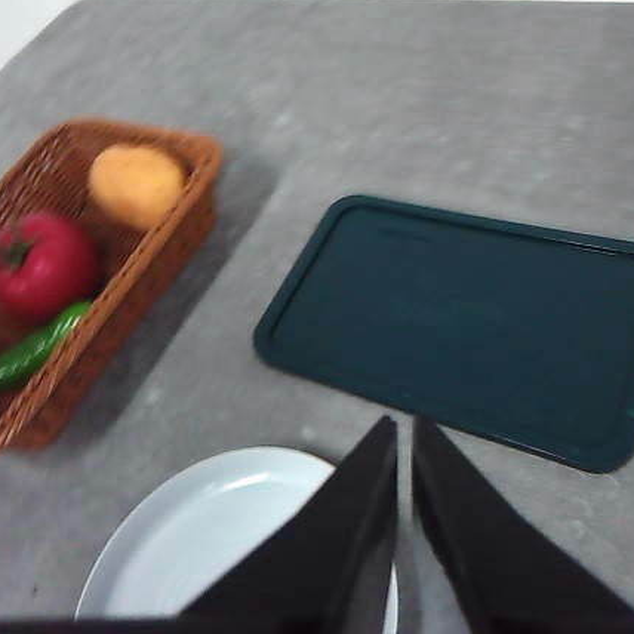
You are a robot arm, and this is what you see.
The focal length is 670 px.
Question: Sideways move to line up with the plate near (193, 529), please.
(1) right: 12.7 cm
(2) left: 12.7 cm
Answer: (2) left: 12.7 cm

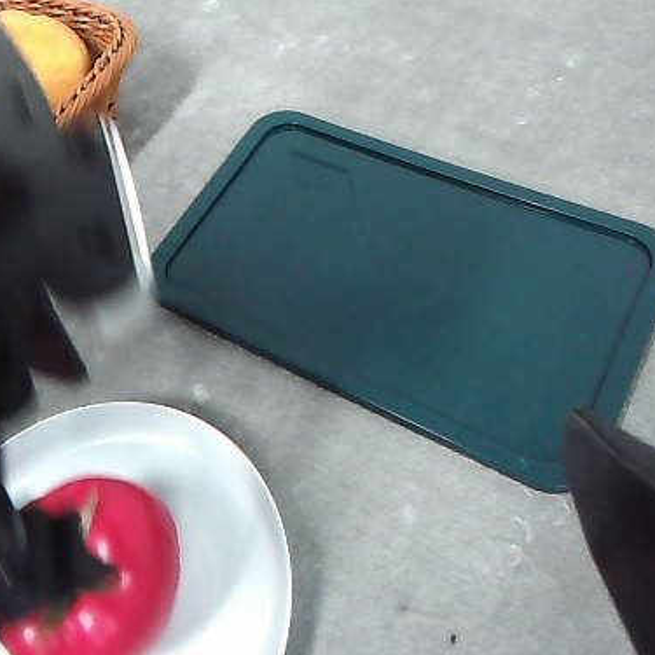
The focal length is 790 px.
Question: Sideways move to line up with the plate near (229, 620), please. Report lengths in cm.
Answer: left: 2.0 cm

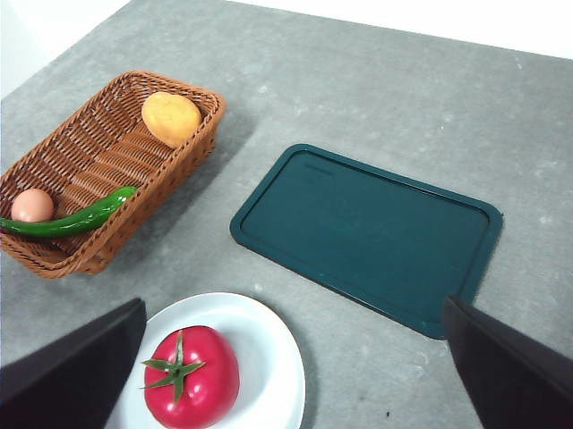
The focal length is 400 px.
Question: Sideways move to line up with the plate near (271, 391), please.
(1) right: 2.0 cm
(2) left: 2.0 cm
Answer: (2) left: 2.0 cm

